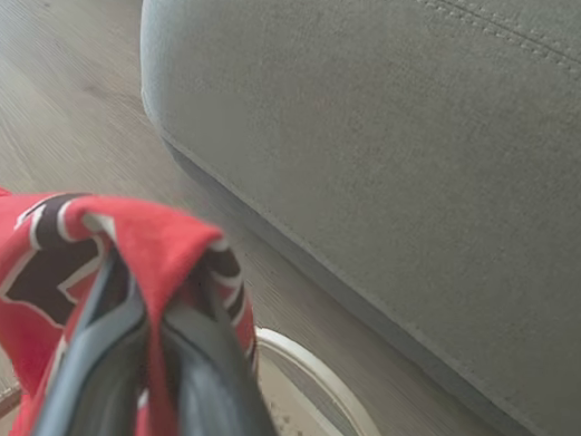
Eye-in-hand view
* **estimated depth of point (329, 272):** 48 cm
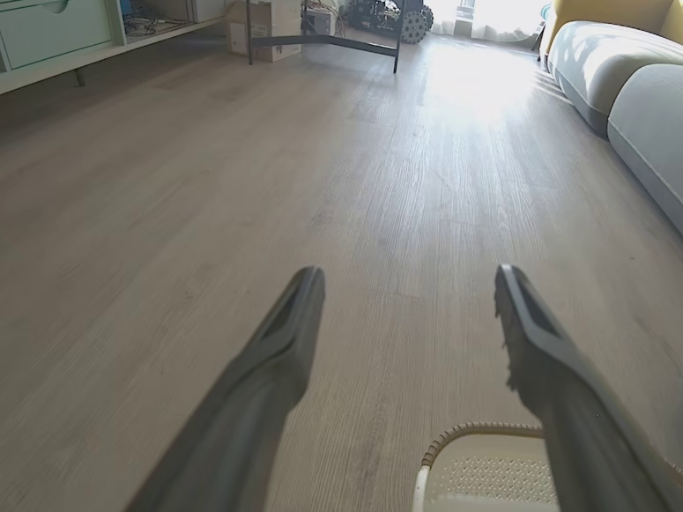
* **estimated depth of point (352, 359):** 71 cm
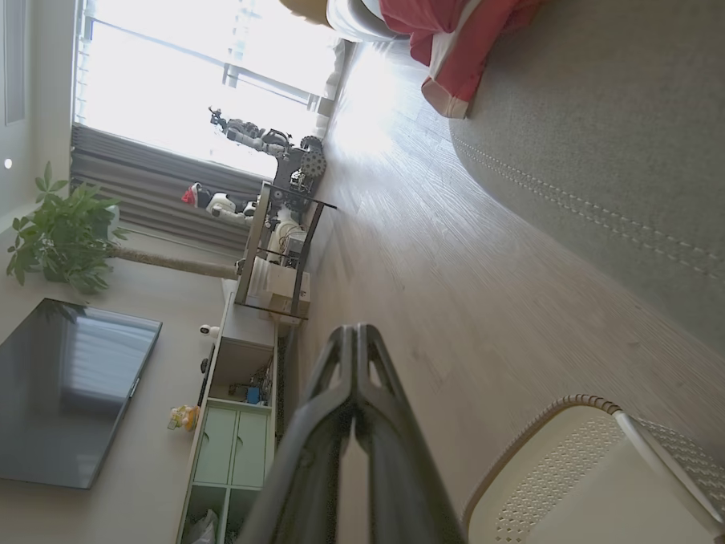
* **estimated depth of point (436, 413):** 91 cm
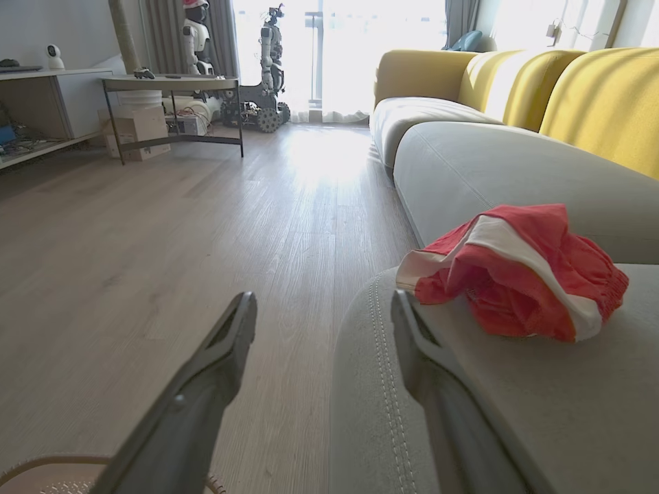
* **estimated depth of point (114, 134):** 209 cm
